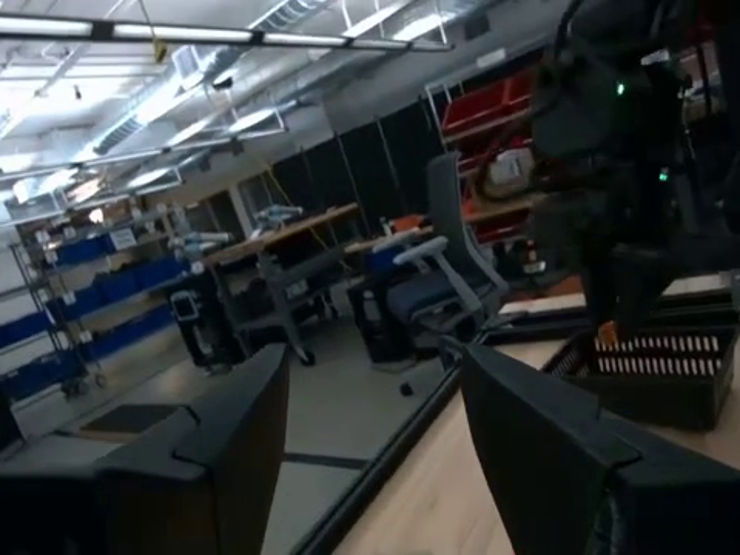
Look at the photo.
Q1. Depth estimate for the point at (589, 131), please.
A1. about 34 cm

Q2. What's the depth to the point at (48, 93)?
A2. about 460 cm

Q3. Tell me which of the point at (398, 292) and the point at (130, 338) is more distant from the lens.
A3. the point at (130, 338)

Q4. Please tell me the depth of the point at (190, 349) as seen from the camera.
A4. about 422 cm

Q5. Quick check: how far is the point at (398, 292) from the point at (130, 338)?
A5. about 369 cm

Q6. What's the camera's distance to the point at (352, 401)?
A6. about 284 cm

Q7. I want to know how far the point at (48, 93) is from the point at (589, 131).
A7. about 560 cm

